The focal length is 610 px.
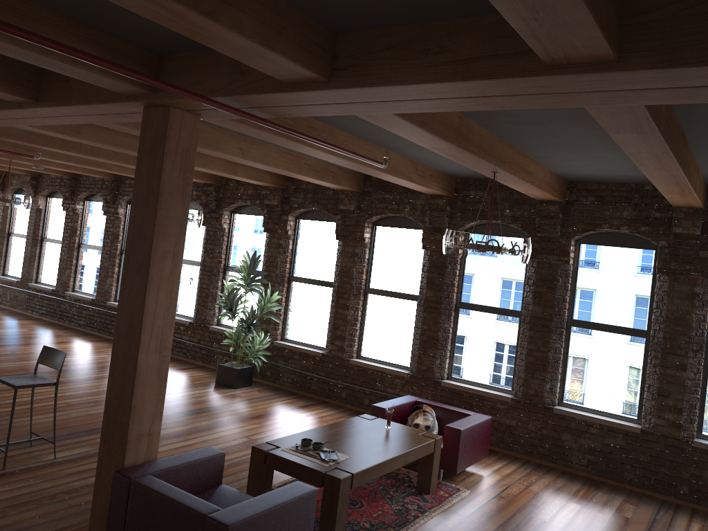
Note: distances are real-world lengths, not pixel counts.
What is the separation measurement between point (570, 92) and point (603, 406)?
5.36 meters

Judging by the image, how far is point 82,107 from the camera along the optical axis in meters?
4.72

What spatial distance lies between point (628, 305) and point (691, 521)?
228 centimetres

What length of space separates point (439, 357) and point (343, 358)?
153 centimetres

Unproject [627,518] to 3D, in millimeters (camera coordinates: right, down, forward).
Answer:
(2625, 2704, 5880)

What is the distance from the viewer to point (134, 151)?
744cm

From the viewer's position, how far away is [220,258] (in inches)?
419

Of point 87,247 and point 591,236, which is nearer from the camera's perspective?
point 591,236

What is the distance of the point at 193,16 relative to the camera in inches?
102

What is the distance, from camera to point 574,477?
22.7ft

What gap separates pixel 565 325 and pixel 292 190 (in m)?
4.62

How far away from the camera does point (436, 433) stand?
21.4ft

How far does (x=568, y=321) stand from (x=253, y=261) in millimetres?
4517

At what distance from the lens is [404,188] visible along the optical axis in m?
8.63

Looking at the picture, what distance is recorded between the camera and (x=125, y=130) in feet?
19.2

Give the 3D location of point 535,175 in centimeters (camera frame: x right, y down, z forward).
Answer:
(188, -64, 635)

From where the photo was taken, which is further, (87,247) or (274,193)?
(87,247)

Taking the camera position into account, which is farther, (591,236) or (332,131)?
(591,236)

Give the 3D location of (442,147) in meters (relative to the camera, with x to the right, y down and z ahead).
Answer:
(0.70, -0.70, 4.81)

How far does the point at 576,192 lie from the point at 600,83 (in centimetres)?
489

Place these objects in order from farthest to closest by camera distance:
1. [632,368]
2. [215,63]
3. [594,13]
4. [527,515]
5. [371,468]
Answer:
[632,368] > [527,515] > [371,468] > [215,63] > [594,13]

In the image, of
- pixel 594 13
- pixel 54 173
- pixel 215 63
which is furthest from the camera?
pixel 54 173

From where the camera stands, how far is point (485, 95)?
10.1ft
